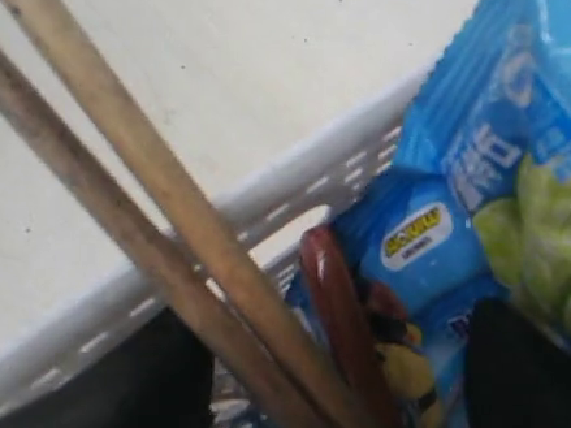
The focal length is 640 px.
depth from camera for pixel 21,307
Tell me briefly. Looking through the camera, pixel 21,307 is about 18.7cm away.
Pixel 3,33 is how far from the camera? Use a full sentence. As far as I can tell, pixel 3,33 is 21.4cm from the camera.
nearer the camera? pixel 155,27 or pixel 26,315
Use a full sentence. Between pixel 26,315 and pixel 155,27, the nearer to the camera turns out to be pixel 26,315.
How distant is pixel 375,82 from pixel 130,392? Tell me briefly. Straight-line distance, pixel 130,392 to pixel 375,82: 15.0cm.
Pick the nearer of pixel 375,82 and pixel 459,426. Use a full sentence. Between pixel 375,82 and pixel 459,426, the one that comes first in depth is pixel 459,426.
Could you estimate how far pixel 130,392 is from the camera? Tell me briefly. The range from the camera to pixel 130,392 is 8.2cm.
